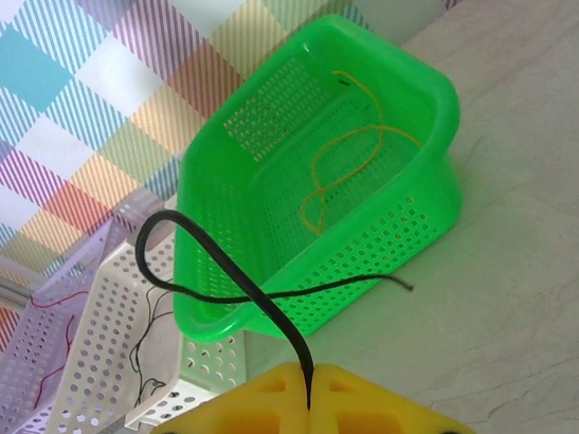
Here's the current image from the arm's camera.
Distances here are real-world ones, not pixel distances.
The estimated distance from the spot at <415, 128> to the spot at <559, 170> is 0.117 m.
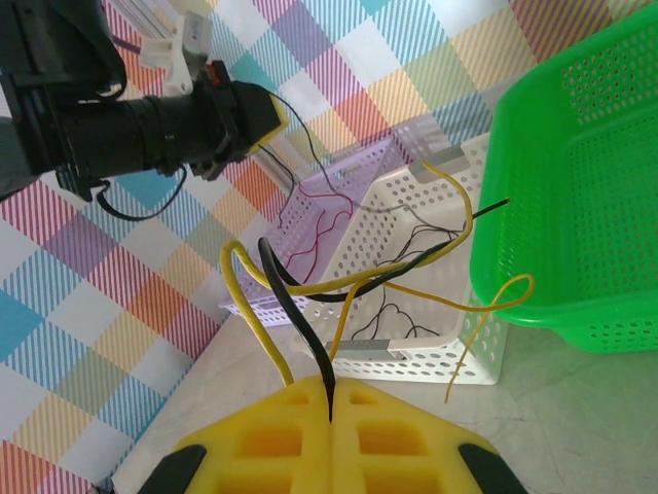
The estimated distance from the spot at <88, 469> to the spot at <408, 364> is 0.660 m.
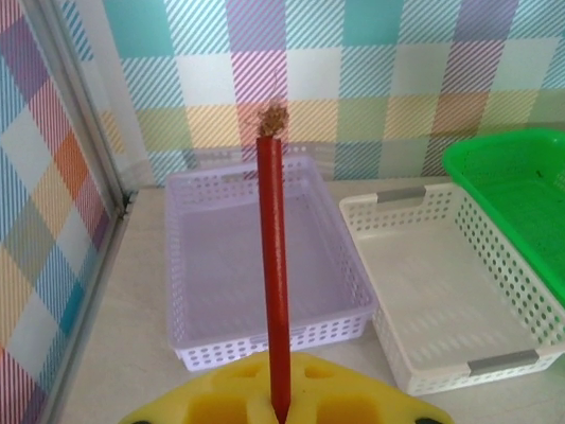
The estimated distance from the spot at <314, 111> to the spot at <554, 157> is 0.442 m.
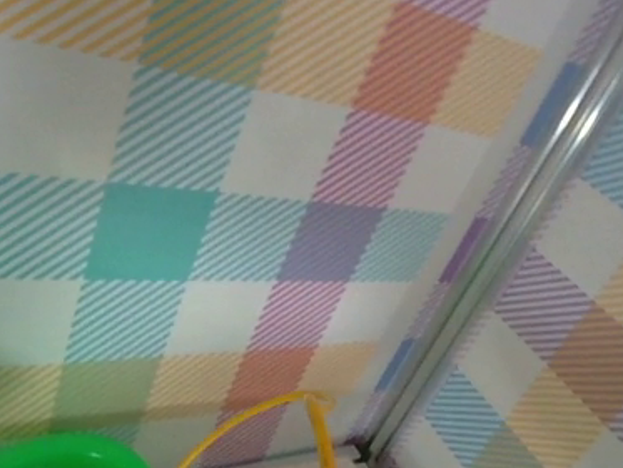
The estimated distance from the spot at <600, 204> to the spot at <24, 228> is 0.516 m.
